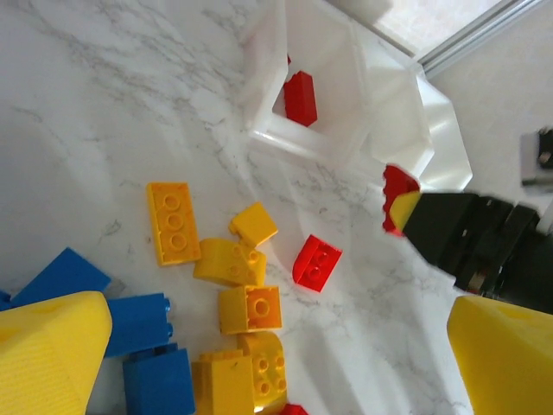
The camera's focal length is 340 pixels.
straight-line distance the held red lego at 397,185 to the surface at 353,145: 96 millimetres
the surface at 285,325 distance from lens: 305 millimetres
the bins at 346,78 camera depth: 397 millimetres
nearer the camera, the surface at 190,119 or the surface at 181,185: The surface at 181,185
